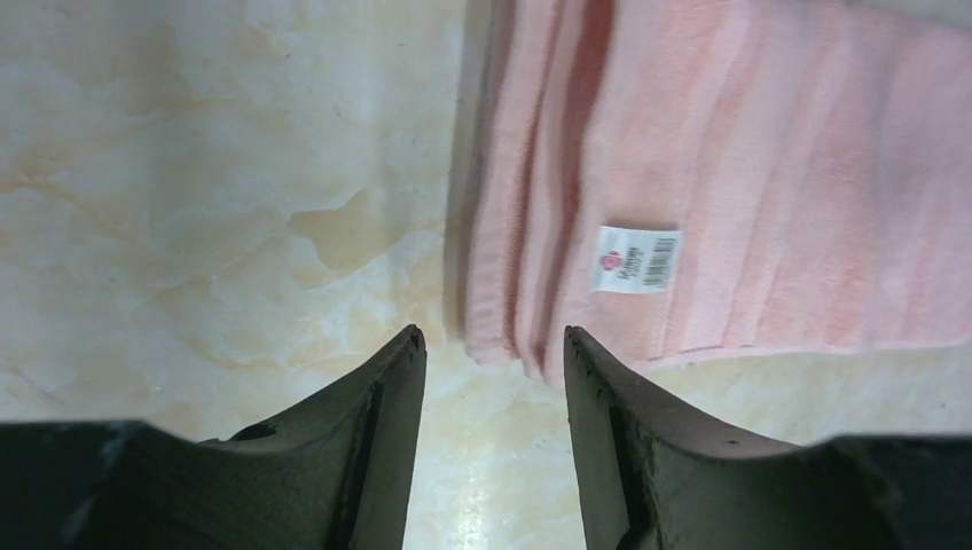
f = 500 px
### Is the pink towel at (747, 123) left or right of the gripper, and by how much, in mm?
Right 114 millimetres

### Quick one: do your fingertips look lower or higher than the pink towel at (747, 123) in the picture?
Lower

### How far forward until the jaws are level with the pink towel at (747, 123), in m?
0.114 metres

